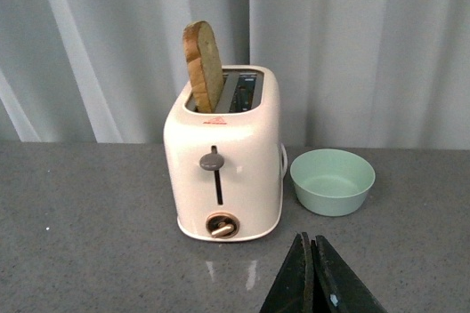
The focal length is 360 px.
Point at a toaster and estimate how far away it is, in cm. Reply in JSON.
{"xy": [227, 162], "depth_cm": 36.7}
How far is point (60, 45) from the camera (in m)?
0.58
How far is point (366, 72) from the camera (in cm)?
56.6
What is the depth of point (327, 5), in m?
0.53
